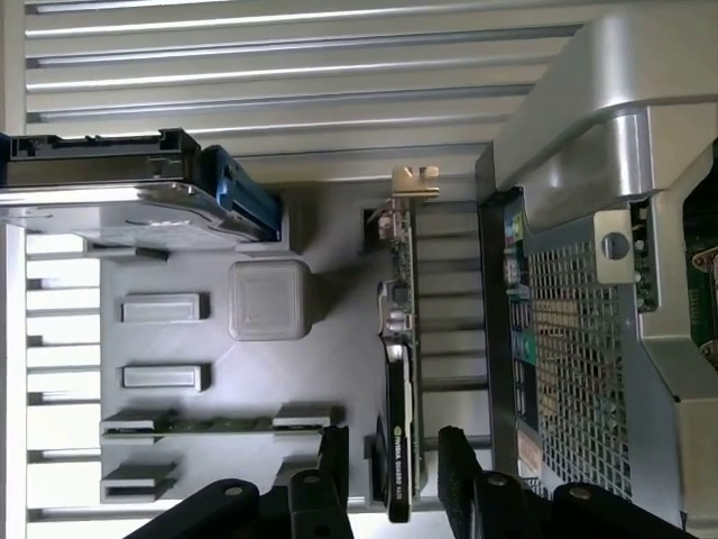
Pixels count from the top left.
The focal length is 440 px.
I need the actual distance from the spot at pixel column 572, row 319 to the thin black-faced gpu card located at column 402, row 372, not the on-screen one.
~82 mm.
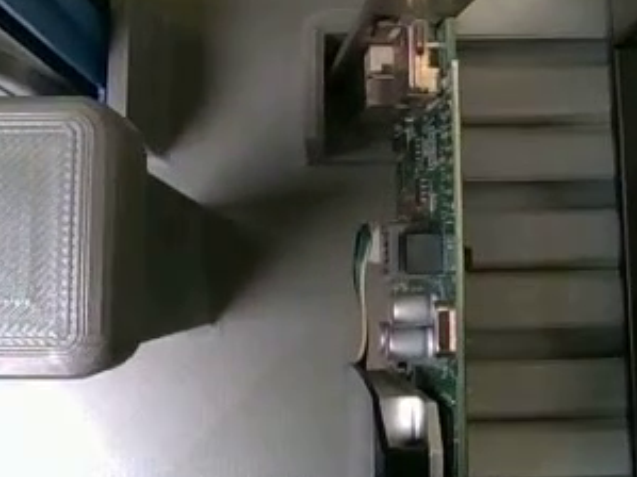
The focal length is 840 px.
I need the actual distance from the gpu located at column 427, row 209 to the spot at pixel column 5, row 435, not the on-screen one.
~134 mm.
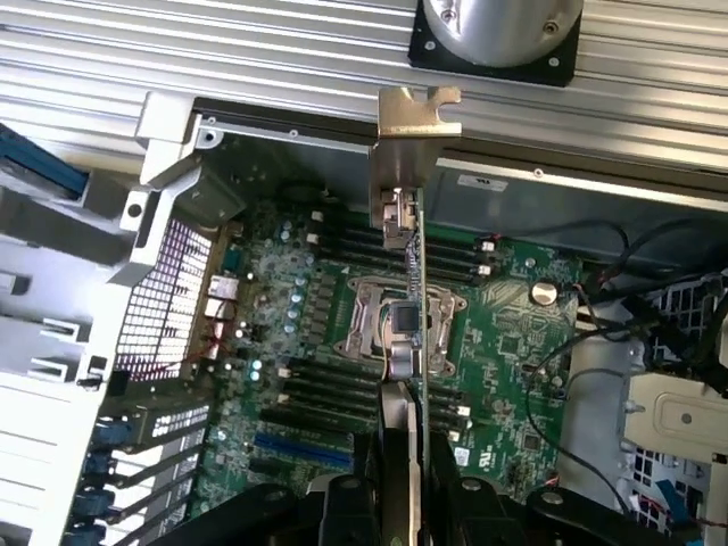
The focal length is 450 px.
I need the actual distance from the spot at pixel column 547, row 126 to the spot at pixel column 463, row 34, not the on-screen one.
~116 mm.
